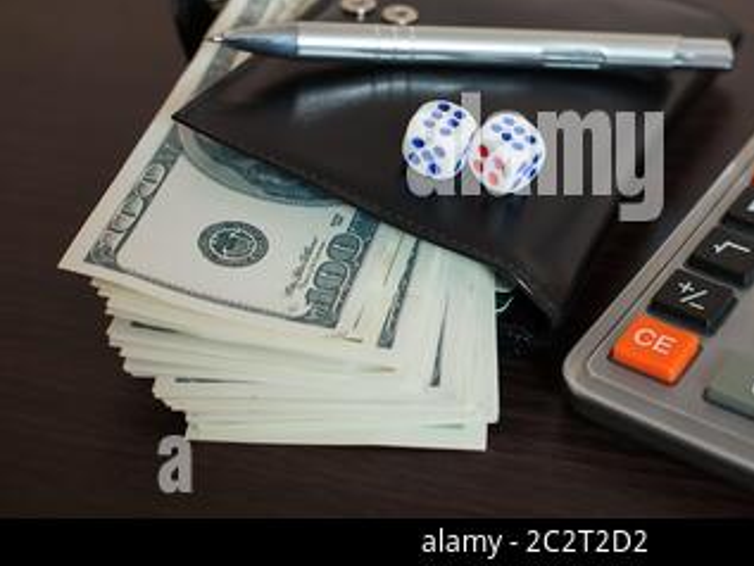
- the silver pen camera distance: 626 mm
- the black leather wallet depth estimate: 612 mm
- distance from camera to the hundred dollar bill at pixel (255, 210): 597 mm
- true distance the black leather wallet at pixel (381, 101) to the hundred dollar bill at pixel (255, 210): 43 mm
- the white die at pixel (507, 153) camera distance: 586 mm
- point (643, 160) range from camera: 626 mm
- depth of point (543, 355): 590 mm
